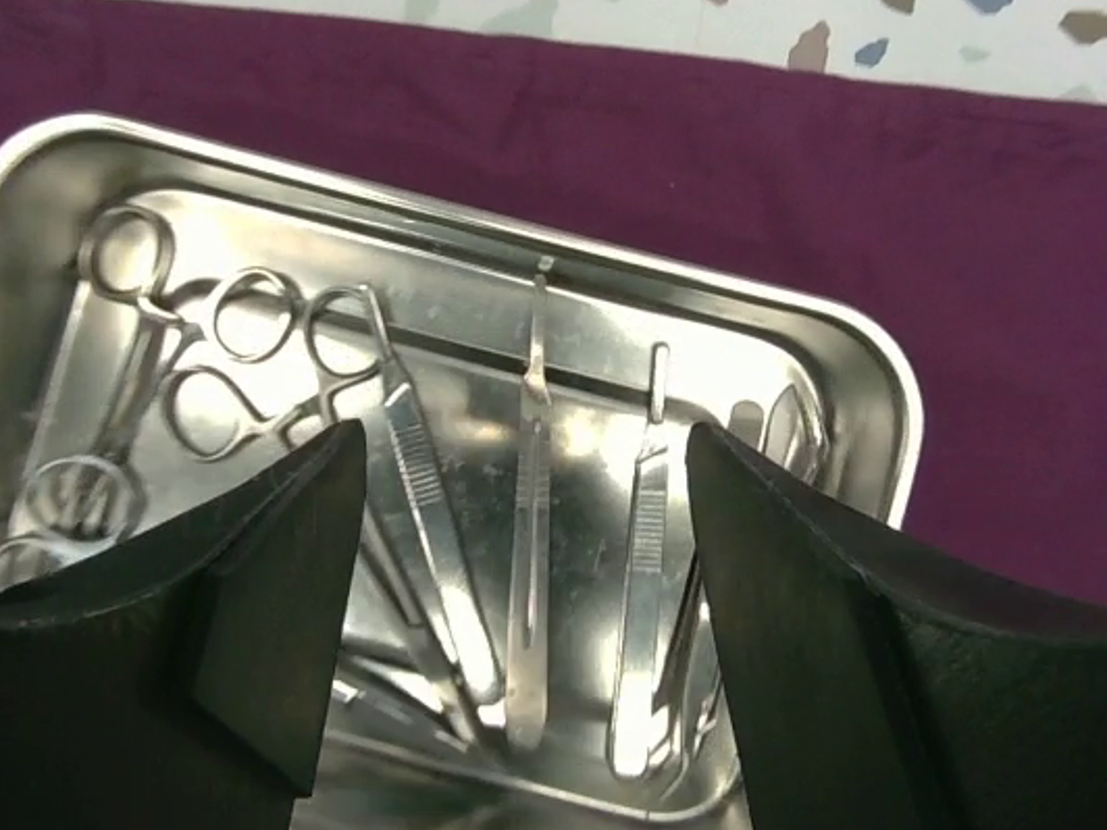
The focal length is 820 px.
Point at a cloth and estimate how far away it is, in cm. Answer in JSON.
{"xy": [1003, 231], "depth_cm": 24.3}
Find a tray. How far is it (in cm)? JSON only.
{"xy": [23, 356], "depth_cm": 22.7}
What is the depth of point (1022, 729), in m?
0.053
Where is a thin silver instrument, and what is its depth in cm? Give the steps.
Position in the image: (527, 602)
Endpoints: (525, 750), (537, 275)
Span in the image = √((537 - 525)² + (750 - 275)²) = 475 px
True span ≈ 13.6 cm
Distance = focal length × true span / span in the image = 820 × 13.6 / 475 = 23.5 cm
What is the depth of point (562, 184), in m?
0.243
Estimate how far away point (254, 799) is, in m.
0.090
